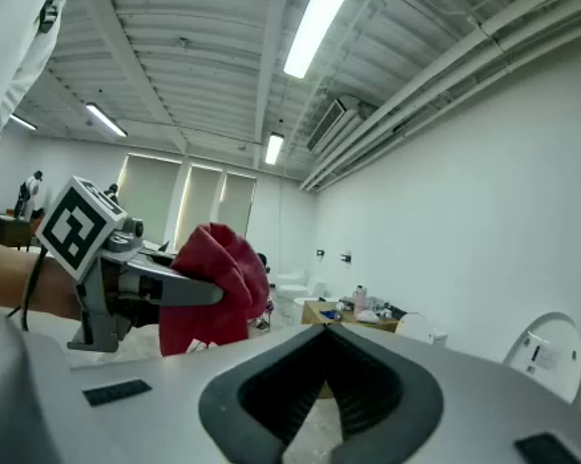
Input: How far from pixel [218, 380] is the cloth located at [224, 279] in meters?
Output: 0.17
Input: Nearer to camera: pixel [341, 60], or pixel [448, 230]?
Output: pixel [448, 230]
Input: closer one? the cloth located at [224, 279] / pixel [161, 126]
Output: cloth located at [224, 279]
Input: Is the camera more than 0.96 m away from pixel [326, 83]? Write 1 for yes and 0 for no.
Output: 1
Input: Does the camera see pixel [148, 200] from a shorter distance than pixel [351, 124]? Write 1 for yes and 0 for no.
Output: 0
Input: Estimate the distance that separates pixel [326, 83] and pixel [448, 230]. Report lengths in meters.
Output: 1.90
